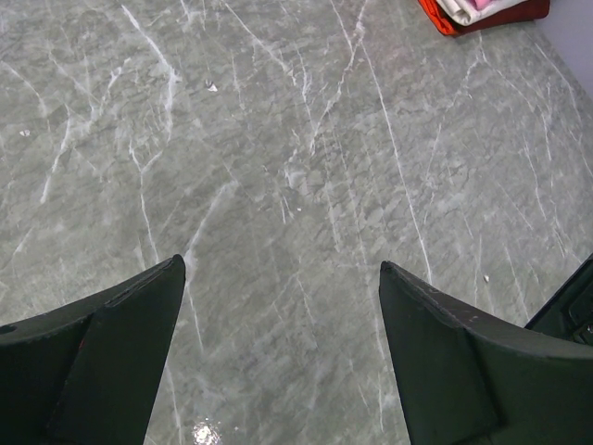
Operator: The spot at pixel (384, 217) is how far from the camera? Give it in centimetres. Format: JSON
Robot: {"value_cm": 40.8}
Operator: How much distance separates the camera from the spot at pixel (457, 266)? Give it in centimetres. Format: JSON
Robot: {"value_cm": 42.2}
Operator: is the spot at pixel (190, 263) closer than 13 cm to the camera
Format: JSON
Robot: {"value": false}
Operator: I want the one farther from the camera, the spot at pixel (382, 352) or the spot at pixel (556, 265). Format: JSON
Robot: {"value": "spot at pixel (556, 265)"}
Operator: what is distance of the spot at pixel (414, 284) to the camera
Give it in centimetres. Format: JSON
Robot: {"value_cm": 11.5}
